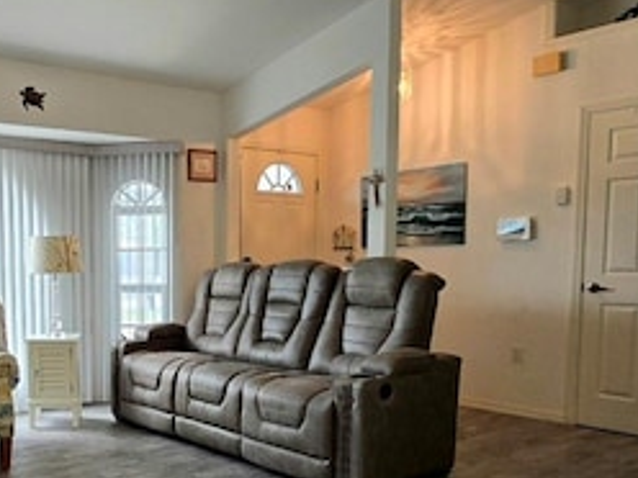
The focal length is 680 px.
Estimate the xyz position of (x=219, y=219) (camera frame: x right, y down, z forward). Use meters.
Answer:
(-0.86, -0.16, 5.73)

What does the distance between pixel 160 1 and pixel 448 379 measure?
2731mm

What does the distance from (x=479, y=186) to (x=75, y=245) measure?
10.3 ft

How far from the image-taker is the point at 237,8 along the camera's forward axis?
443cm

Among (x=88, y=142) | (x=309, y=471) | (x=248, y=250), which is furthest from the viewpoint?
(x=248, y=250)

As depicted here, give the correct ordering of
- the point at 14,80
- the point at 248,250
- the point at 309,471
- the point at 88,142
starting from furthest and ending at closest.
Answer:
the point at 248,250
the point at 88,142
the point at 14,80
the point at 309,471

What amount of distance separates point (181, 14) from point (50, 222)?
6.28 ft

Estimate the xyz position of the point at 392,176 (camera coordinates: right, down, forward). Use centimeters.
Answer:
(40, -39, 466)

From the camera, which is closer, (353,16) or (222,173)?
(353,16)

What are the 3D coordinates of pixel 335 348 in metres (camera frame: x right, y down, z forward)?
(0.07, 0.67, 4.25)

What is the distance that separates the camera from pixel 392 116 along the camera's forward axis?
4630mm

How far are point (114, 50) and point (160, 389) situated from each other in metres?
2.36

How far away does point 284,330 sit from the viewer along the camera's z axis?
453cm

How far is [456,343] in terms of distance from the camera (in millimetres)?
5984

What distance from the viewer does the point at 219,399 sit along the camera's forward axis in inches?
155

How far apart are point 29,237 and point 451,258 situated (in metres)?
3.40

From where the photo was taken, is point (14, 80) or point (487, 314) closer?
point (14, 80)

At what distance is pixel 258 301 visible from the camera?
4.73 m

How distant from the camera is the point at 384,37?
15.0 ft

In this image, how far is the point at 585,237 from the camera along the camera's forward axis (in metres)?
5.32

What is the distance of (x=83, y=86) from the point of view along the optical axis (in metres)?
4.89

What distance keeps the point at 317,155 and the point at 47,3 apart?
361 cm

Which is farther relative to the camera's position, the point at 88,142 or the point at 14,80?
the point at 88,142
